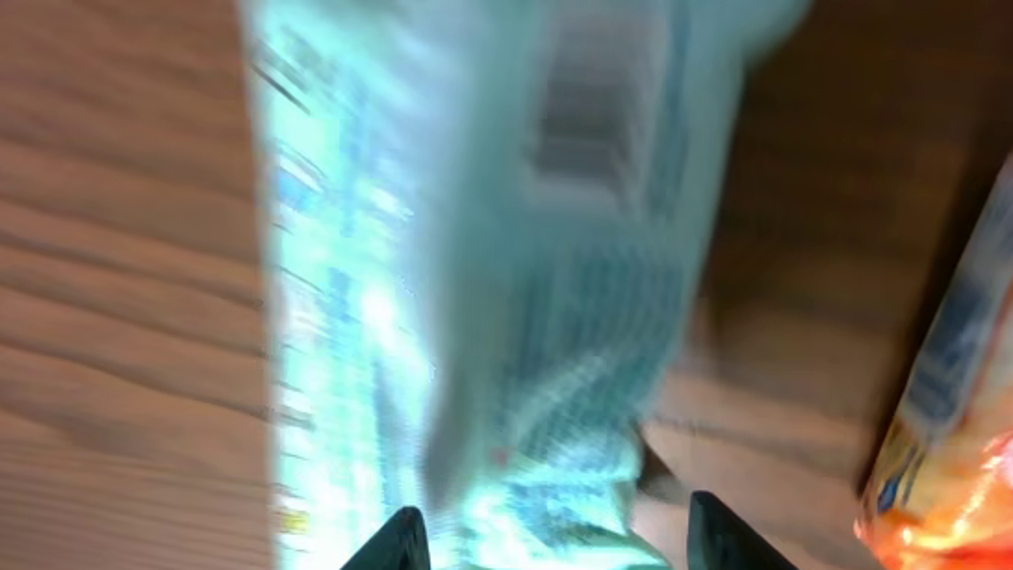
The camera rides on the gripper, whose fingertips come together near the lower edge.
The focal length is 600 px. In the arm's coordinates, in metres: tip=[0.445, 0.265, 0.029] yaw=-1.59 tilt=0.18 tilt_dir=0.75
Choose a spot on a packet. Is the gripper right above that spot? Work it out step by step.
Packet: at (1002, 502)
Spot straight below the gripper: (560, 462)
Offset right in the image ≈ 0.071 m
Offset up in the image ≈ 0.009 m (measured parallel to the ground, though from here the point appears below the landing spot)
Image right, in the arm's axes = (cos(yaw), sin(yaw)) = (cos(-1.59), sin(-1.59)) = (-0.019, -1.000)
Image up, in the arm's axes = (-sin(yaw), cos(yaw)) = (1.000, -0.019)
Move = offset right * image right + offset up * image up = 0.071 * (-0.019, -1.000) + 0.009 * (1.000, -0.019) = (0.008, -0.071) m
Goal = tip + move = (0.445, 0.265) + (0.008, -0.071) = (0.453, 0.194) m
Length of the move = sqrt(0.008^2 + (-0.071)^2) = 0.071 m
Lined up (within 0.02 m)? 0.071 >= 0.02, so no
